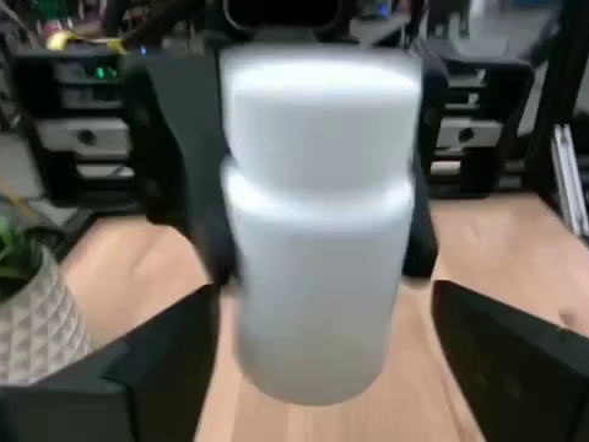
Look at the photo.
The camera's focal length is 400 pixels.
Distance of pixel x=119, y=155 from the lens? Answer in a sentence.
Pixel x=119, y=155 lies at roughly 15.0 cm from the camera.

Distance of pixel x=515, y=177 from the lens? Answer in a sentence.
Pixel x=515, y=177 lies at roughly 64.3 cm from the camera.

Distance of pixel x=356, y=325 from the lens? Answer in a sentence.
Pixel x=356, y=325 lies at roughly 7.8 cm from the camera.

Distance of pixel x=297, y=146 from the lens? Answer in a sentence.
Pixel x=297, y=146 lies at roughly 6.2 cm from the camera.

Distance of pixel x=338, y=75 from the lens? Answer in a sentence.
Pixel x=338, y=75 lies at roughly 6.1 cm from the camera.

Distance of pixel x=122, y=362 from the lens? Answer in a sentence.
Pixel x=122, y=362 lies at roughly 6.3 cm from the camera.

Along the viewing direction, how far away is pixel x=304, y=139? Answer in a sentence.
From where the picture was taken, pixel x=304, y=139 is about 6.1 cm away.

Judging from the image, how far is pixel x=297, y=146 from pixel x=119, y=155? Answer in a sentence.
The direct distance between pixel x=297, y=146 and pixel x=119, y=155 works out to 11.1 cm.

